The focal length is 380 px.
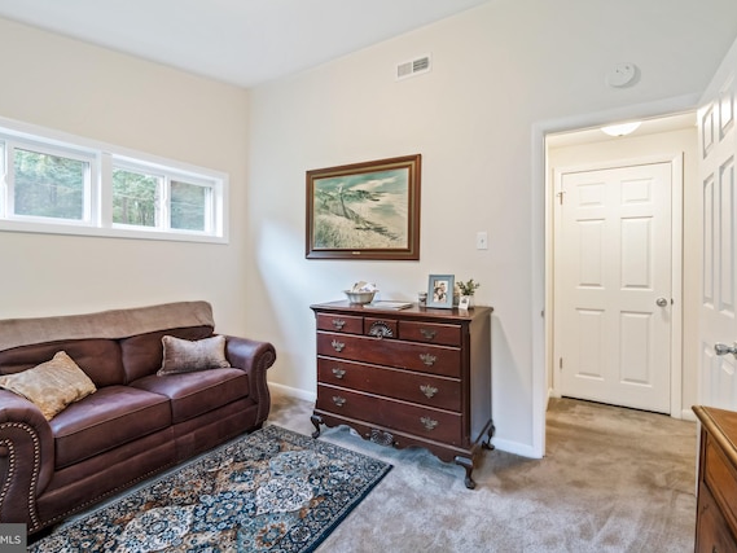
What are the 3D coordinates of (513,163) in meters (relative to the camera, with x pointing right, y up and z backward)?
(0.92, 0.72, -2.50)

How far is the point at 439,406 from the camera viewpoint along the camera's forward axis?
2.22m

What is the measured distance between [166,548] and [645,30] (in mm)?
3476

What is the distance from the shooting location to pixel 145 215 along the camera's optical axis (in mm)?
3103

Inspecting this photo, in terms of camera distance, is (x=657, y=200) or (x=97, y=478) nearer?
(x=97, y=478)

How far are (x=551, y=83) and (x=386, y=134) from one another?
1.13 meters

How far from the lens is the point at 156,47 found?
9.25 ft

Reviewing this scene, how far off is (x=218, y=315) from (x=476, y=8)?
3.17m

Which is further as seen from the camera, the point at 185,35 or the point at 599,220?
the point at 599,220

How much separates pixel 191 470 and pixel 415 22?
325cm

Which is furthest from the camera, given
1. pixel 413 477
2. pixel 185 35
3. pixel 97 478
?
pixel 185 35

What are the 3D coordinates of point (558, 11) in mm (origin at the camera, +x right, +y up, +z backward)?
(1134, 1590, -2359)

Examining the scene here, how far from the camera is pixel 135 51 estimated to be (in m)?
2.84

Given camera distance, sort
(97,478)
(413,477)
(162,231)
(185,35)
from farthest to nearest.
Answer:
(162,231) → (185,35) → (413,477) → (97,478)

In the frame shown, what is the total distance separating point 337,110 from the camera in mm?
3185

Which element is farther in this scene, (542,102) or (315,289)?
(315,289)

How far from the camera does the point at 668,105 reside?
2.14m

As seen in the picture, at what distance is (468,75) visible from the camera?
264cm

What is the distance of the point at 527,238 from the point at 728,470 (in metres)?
1.65

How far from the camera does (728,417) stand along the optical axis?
1.10 m

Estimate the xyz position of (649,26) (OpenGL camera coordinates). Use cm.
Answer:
(151, 135, -215)

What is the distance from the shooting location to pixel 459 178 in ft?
8.80

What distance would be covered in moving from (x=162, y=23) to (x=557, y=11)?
254cm
